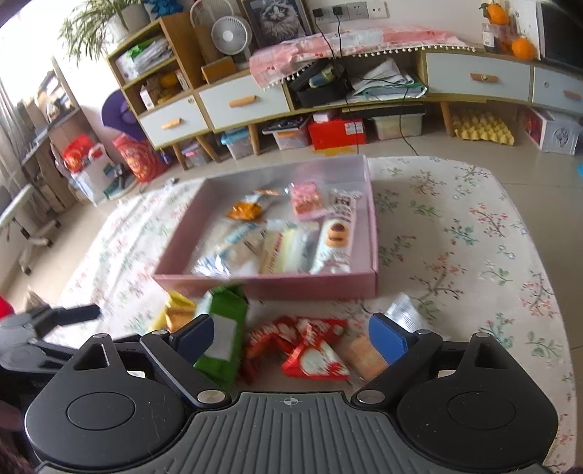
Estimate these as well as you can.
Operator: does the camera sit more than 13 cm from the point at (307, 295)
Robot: yep
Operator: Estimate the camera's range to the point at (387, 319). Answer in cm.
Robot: 11.5 cm
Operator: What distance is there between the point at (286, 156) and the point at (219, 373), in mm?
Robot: 1069 mm
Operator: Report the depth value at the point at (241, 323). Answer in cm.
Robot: 22.7 cm
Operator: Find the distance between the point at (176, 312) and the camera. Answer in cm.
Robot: 26.8 cm
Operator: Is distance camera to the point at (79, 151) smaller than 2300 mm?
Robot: yep
